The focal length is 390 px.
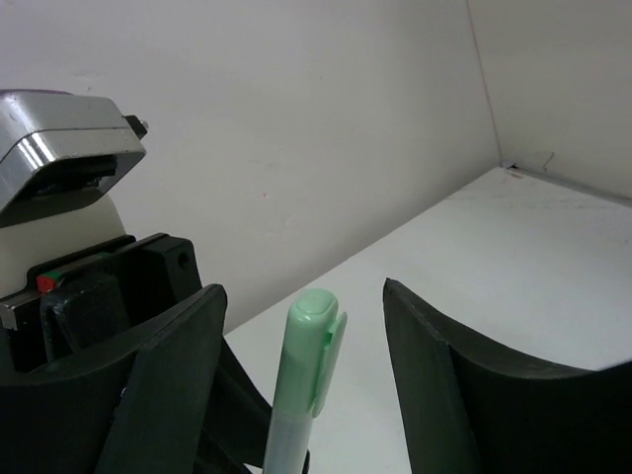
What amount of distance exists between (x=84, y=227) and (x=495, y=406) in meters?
0.16

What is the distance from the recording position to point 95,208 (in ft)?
0.53

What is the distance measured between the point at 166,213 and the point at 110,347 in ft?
1.80

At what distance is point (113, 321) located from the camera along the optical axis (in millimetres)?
138

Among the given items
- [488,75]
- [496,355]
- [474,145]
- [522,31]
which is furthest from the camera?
[474,145]

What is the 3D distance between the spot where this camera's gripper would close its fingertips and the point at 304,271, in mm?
582

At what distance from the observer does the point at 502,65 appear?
2.174 ft

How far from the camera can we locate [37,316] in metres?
0.13

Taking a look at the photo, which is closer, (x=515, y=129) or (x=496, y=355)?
(x=496, y=355)

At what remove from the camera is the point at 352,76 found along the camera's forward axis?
2.069ft

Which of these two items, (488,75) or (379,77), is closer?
(379,77)

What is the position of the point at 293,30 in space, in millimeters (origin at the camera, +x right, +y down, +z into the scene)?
(-36, -310, 573)

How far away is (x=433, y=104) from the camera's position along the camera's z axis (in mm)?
703

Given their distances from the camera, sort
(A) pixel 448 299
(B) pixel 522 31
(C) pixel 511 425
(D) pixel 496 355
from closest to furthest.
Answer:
(C) pixel 511 425, (D) pixel 496 355, (A) pixel 448 299, (B) pixel 522 31

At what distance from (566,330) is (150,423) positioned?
19.22 inches

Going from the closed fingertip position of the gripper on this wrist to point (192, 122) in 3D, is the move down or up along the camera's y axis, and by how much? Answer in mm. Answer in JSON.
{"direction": "up", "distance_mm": 190}

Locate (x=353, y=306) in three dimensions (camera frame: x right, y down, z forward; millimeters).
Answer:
(55, 105, 612)

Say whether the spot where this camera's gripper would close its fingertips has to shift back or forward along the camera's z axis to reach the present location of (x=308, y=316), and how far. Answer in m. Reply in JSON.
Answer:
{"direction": "back", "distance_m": 0.023}

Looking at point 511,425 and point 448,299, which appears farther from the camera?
point 448,299

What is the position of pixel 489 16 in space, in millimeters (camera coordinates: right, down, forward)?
(281, -366, 632)

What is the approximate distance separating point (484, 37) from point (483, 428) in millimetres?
760

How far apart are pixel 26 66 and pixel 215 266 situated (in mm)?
367

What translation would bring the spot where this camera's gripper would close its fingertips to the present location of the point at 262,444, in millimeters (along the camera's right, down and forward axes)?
(-20, 72, 24)

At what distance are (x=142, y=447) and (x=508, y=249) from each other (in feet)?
1.94

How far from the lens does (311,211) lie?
27.19 inches

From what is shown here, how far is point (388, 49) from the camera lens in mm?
637

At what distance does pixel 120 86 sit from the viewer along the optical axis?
0.52m
